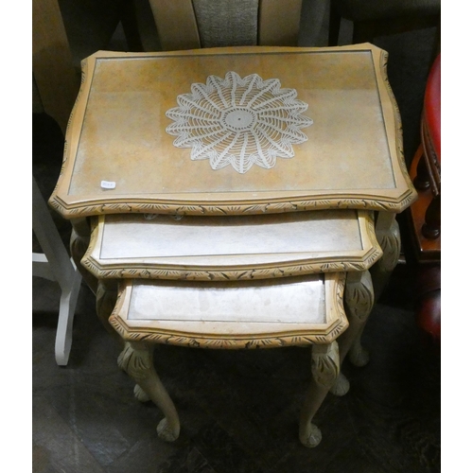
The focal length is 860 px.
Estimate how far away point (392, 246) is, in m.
1.408
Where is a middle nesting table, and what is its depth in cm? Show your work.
Position in the image: (236, 289)
Edges: (99, 287), (372, 295)
Apparent size = √((372 − 99)² + (295 − 287)²) = 273 px
Physical size ≈ 41.1 cm
Distance = focal length × physical size / apparent size = 860 × 41.1 / 273 = 129.5 cm
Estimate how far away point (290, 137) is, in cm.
139.0
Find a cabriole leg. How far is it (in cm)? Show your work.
Position in the image: (357, 323)
Edges: (342, 394), (362, 271)
Apparent size = √((362 − 342)² + (394 − 271)²) = 125 px
Physical size ≈ 20.1 cm
Distance = focal length × physical size / apparent size = 860 × 20.1 / 125 = 138.3 cm
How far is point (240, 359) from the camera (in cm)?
172.4
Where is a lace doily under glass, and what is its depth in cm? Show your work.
Position in the image: (239, 121)
Edges: (166, 113), (311, 123)
Apparent size = √((311 − 166)² + (123 − 113)²) = 145 px
Physical size ≈ 24.1 cm
Distance = focal length × physical size / apparent size = 860 × 24.1 / 145 = 142.9 cm
